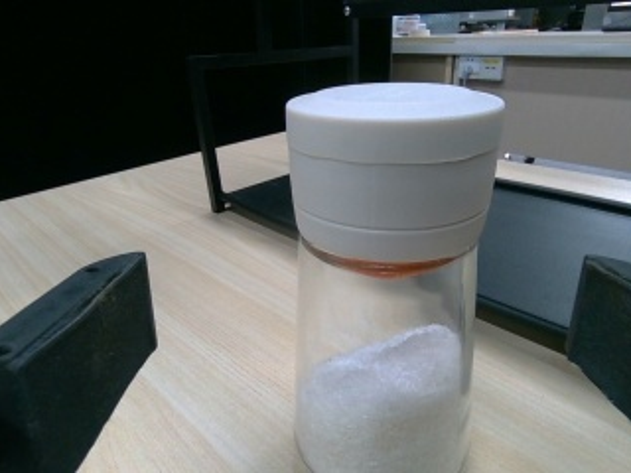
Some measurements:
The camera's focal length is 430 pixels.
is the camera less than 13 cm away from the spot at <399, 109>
yes
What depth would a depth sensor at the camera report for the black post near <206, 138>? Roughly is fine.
roughly 40 cm
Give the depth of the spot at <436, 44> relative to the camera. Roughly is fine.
roughly 165 cm
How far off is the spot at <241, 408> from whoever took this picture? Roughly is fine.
roughly 20 cm
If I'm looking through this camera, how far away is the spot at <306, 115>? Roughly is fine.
roughly 10 cm
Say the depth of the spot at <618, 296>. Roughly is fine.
roughly 8 cm
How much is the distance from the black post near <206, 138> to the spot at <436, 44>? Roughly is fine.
roughly 153 cm
